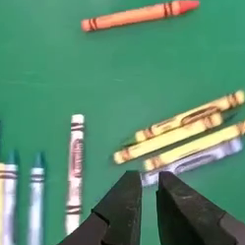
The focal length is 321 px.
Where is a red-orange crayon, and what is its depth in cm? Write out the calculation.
Location: (139, 16)
Edges: (81, 26), (199, 3)
Span in the image = √((199 - 81)² + (26 - 3)²) = 120 px
Actual span ≈ 9.4 cm
Depth = focal length · actual span / span in the image = 321 · 9.4 / 120 = 25.1 cm
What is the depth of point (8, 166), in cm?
24.7
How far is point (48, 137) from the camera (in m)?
0.250
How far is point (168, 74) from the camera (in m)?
0.236
